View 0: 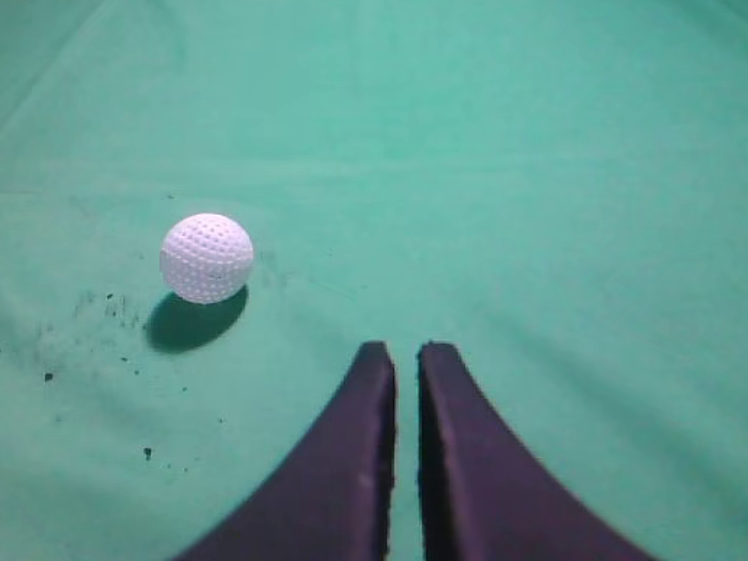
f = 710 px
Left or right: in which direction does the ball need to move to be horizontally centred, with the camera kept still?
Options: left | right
right
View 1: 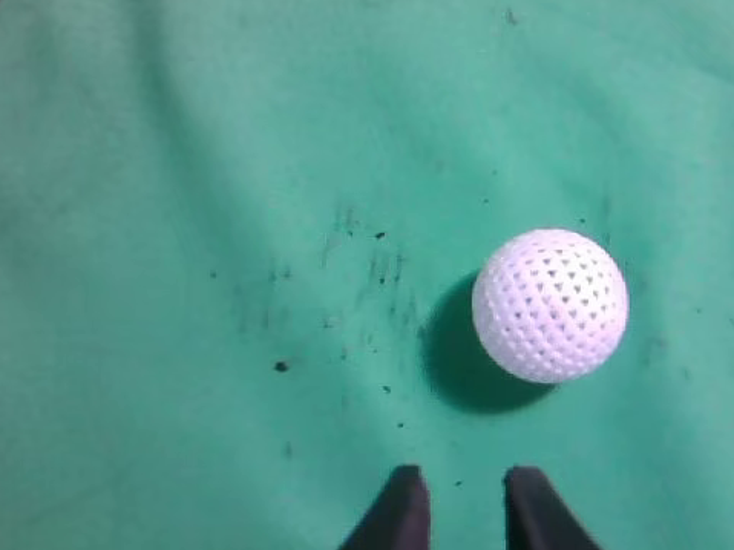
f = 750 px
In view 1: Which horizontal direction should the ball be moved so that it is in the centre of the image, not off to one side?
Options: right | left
left
